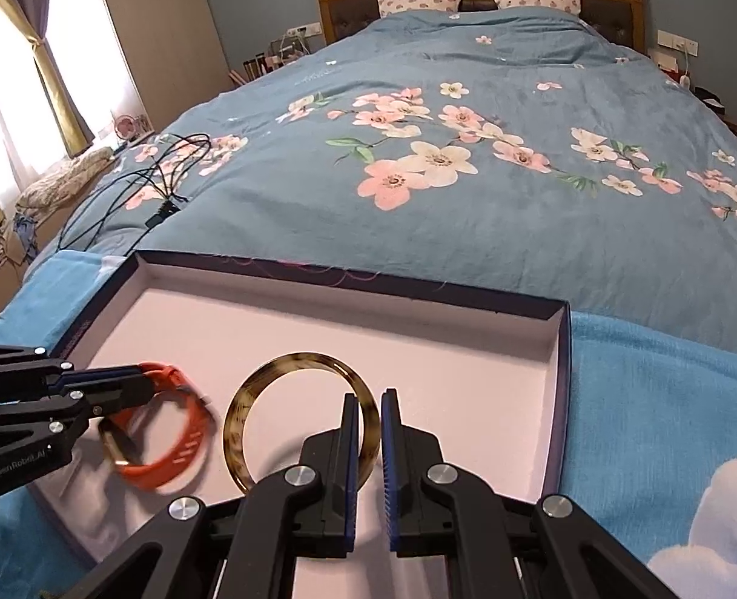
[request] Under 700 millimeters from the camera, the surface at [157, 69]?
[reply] no
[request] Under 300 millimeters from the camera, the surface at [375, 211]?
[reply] no
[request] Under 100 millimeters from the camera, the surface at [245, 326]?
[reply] no
